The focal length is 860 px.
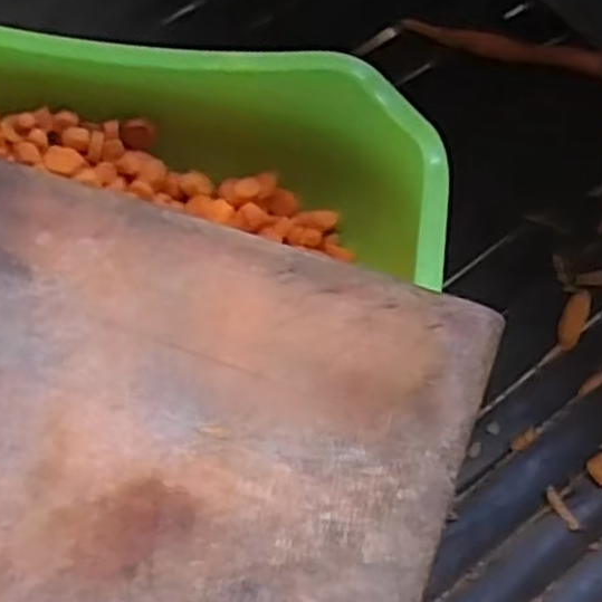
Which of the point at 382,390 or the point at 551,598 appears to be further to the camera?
the point at 551,598

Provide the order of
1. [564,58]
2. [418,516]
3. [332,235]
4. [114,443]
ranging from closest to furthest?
[418,516] < [114,443] < [332,235] < [564,58]

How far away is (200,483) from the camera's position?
0.912 ft

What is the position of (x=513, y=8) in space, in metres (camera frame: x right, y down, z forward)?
(0.129, -0.177, 0.529)

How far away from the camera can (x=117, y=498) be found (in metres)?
0.277

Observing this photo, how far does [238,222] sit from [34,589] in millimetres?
190

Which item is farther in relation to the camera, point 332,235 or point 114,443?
point 332,235

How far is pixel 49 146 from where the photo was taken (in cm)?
39.8

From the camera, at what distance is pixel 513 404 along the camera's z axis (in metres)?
0.403

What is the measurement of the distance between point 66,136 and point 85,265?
0.109 m

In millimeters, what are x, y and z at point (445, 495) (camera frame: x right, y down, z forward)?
(44, 60, 262)

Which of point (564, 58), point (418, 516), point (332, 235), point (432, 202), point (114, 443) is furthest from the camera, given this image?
point (564, 58)

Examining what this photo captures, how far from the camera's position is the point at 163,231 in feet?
1.021

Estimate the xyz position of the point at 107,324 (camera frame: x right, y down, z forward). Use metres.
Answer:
(-0.066, 0.008, 0.302)

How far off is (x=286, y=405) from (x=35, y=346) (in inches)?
3.51

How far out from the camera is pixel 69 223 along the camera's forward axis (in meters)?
0.315

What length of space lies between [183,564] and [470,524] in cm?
16.9

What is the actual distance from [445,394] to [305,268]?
66mm

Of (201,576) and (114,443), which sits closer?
(201,576)

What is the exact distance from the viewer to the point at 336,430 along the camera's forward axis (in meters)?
0.280

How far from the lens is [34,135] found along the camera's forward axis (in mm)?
397

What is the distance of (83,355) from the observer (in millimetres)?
298

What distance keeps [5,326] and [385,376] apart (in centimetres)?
13.2
